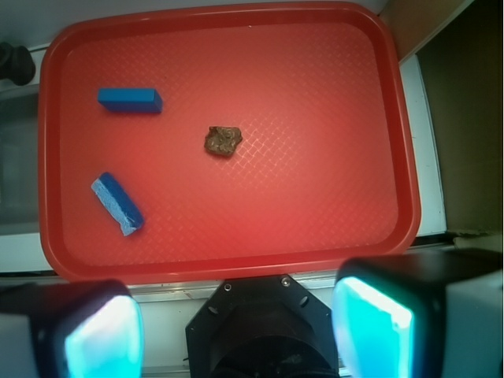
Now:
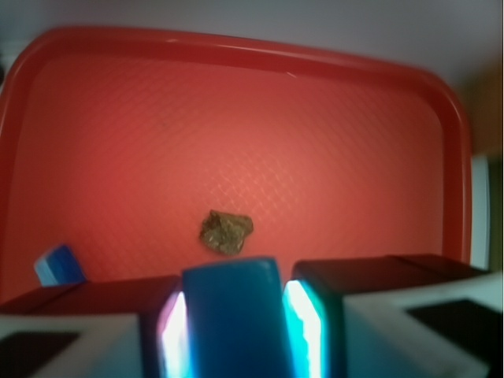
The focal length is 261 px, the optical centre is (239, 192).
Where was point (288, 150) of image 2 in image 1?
[258, 79]
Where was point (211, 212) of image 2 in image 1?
[210, 128]
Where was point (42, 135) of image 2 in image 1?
[77, 102]
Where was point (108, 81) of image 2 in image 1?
[119, 55]
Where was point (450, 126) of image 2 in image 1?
[378, 40]
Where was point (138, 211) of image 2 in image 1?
[158, 140]
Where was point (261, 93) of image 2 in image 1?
[231, 43]
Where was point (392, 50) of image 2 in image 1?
out of view
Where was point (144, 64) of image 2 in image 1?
[143, 38]
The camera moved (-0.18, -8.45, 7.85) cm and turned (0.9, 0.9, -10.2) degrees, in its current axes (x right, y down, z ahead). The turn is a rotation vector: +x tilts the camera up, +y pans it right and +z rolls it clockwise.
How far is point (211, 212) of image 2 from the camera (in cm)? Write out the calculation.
Match in image 1: (210, 128)
Lens distortion: small
Corrected for the turn = (210, 128) rotated by (-0.9, -0.9, 10.2) degrees = (217, 128)
Disparity in y = 128 − 212 = -84 px
Pixels from centre = 128 − 192 = -64 px
Depth = (focal length × move down − pixels from centre × move ahead) ÷ disparity = (261 × (-8.45) − (-64) × 7.85) ÷ (-84) = (-2205.45 − (-502.4)) ÷ (-84) = -1703.05 ÷ (-84) = 20.3 cm
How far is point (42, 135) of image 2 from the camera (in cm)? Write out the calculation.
Match in image 1: (77, 102)
Lens distortion: too large to triangulate
Depth ≈ 21.3 cm
